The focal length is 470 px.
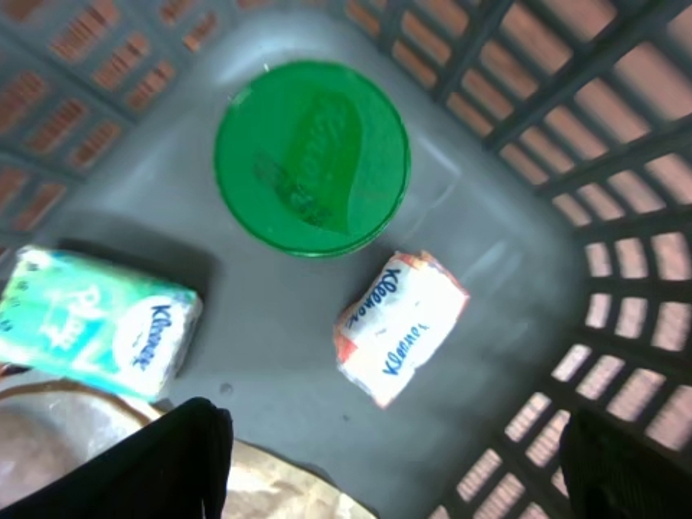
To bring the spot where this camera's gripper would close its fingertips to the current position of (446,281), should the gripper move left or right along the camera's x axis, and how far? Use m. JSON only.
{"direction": "right", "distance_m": 0.029}

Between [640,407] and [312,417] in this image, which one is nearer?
[640,407]

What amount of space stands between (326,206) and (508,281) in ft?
0.412

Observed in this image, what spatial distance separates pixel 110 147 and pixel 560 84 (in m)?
0.195

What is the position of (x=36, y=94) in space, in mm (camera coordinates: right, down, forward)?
(-109, -59, 176)

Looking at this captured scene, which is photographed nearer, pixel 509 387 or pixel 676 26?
pixel 676 26

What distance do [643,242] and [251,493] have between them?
210 mm

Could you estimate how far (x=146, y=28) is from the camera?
0.628 ft

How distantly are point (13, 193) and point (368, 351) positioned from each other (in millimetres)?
158

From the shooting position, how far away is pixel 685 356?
158 mm

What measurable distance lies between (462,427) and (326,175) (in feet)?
0.511

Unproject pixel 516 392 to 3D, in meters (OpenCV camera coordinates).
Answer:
(0.087, 0.068, 0.232)

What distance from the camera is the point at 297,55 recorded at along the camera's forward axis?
0.782 feet

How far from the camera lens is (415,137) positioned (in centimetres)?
23.8

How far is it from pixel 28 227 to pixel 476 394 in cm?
22.7

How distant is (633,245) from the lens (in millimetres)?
188

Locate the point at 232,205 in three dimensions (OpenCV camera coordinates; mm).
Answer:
(-37, -18, 158)

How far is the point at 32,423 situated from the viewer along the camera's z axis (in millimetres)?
230

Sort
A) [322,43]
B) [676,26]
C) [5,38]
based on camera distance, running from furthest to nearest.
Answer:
1. [322,43]
2. [5,38]
3. [676,26]

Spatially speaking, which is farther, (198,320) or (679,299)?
(198,320)

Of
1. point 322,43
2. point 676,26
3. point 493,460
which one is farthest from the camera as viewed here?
point 322,43

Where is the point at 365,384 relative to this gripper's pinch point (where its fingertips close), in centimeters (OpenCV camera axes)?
(-0.1, 1.1, 7.3)

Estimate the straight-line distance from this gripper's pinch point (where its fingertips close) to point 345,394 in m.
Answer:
0.151

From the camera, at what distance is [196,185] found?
242mm

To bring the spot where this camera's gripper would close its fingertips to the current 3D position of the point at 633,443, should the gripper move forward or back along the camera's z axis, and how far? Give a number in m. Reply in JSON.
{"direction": "back", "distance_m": 0.025}

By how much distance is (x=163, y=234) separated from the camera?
0.794 feet

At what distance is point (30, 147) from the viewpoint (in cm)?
19.2
